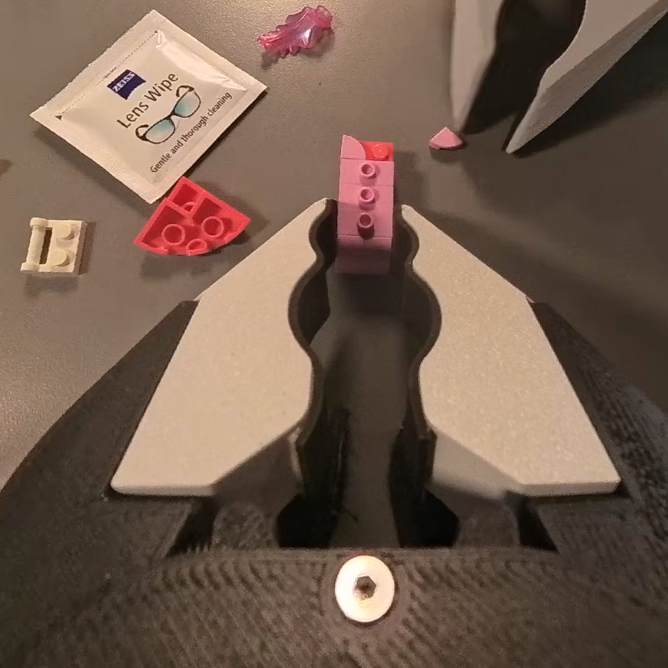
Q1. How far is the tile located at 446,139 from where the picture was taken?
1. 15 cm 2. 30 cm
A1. 1.

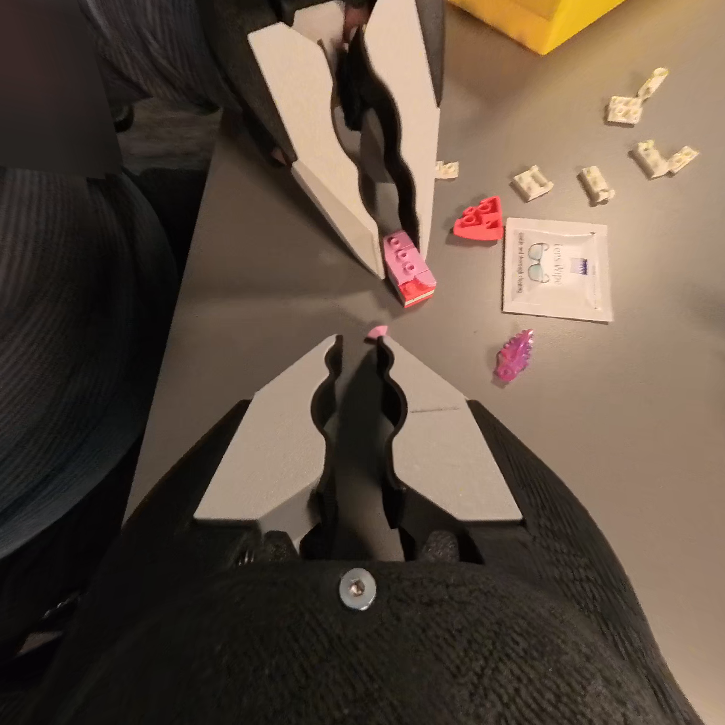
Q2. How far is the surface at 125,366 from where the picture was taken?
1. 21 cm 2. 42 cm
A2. 1.

